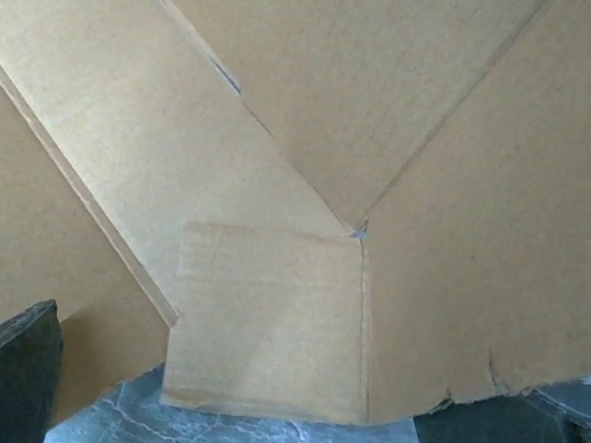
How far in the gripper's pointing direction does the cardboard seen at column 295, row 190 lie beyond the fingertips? 53 mm.
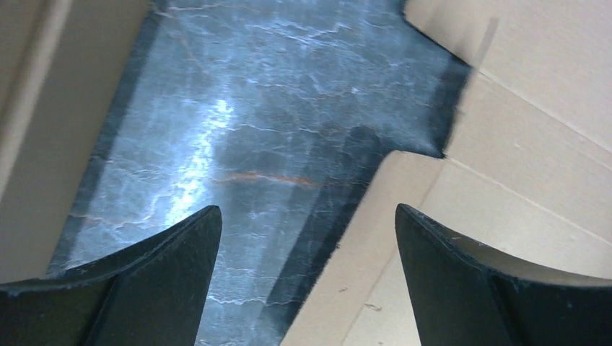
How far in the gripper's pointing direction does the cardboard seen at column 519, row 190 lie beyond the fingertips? 48 mm.
